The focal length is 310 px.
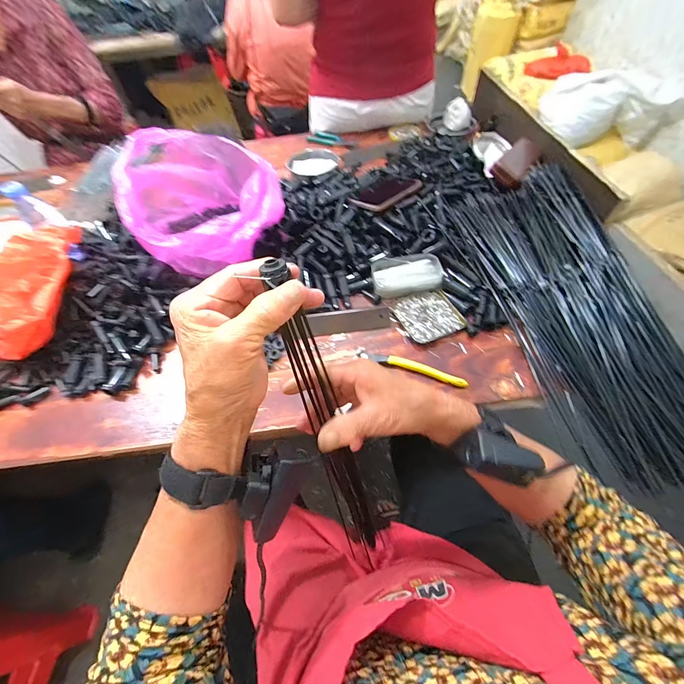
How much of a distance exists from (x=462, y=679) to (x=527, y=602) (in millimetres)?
92

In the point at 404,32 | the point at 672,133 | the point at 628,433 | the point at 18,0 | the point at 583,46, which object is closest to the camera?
the point at 628,433

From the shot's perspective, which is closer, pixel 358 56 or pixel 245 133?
pixel 358 56

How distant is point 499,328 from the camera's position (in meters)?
0.507

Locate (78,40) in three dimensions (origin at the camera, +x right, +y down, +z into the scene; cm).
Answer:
(-78.2, -89.6, 92.7)

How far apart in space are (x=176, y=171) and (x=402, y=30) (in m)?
0.659

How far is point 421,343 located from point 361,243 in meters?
0.213

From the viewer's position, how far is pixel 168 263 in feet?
1.787

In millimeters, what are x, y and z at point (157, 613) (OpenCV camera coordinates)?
(-125, 184, 211)

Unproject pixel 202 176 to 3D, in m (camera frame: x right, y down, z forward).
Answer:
(-0.262, -0.311, 0.585)

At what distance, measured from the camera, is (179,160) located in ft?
1.902

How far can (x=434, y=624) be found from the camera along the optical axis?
0.225 meters

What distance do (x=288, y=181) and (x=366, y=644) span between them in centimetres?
83.4

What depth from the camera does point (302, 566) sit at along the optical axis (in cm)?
49.6

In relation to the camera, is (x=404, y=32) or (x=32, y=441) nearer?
(x=32, y=441)

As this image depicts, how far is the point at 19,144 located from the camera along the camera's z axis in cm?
149.1

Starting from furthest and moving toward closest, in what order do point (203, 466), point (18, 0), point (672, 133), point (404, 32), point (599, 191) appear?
point (672, 133) → point (18, 0) → point (404, 32) → point (599, 191) → point (203, 466)

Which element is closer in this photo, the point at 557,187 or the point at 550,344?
the point at 550,344

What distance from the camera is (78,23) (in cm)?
165.1

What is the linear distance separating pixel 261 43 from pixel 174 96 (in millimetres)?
1062

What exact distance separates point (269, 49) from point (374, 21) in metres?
0.687

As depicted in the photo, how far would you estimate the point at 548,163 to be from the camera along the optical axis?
0.592 m

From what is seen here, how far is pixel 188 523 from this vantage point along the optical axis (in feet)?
0.714
